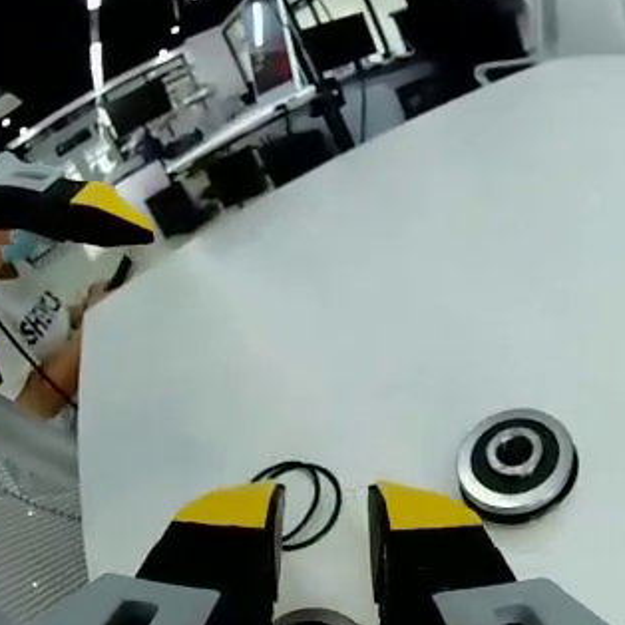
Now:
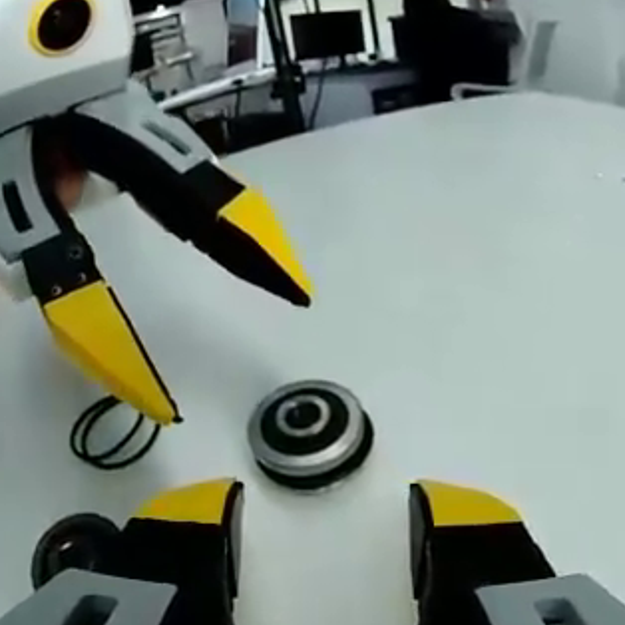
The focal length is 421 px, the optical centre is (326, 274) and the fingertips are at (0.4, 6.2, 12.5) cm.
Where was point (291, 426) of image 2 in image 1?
[501, 463]
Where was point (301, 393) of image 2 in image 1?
[500, 427]
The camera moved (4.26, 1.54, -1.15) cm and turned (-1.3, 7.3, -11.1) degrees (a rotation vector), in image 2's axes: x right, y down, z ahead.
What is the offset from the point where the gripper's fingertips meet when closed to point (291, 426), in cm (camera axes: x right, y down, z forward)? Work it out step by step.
Match in image 1: (501, 463)
Lens distortion: too large to triangulate
Estimated depth ≈ 13.7 cm
Right of the camera ≈ -1.2 cm
Down from the camera ≈ 5.2 cm
From the fingertips = (right, down, depth) − fingertips = (-1.2, 5.2, 13.7) − (0.4, 6.2, 12.5) = (-1.6, -1.0, 1.2) cm
Is that point where the fingertips would close? maybe
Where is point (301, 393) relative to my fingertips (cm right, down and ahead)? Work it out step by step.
Match in image 1: (500, 427)
Lens distortion: too large to triangulate
Estimated depth ≈ 15.2 cm
Right of the camera = (x − centre x) × depth / focal length = (301 − 326) × 15.2 / 421 = -0.9 cm
Down from the camera = (y − centre y) × depth / focal length = (393 − 274) × 15.2 / 421 = 4.3 cm
From the fingertips = (right, down, depth) − fingertips = (-0.9, 4.3, 15.2) − (0.4, 6.2, 12.5) = (-1.3, -1.9, 2.7) cm
Is that point where the fingertips would close? no
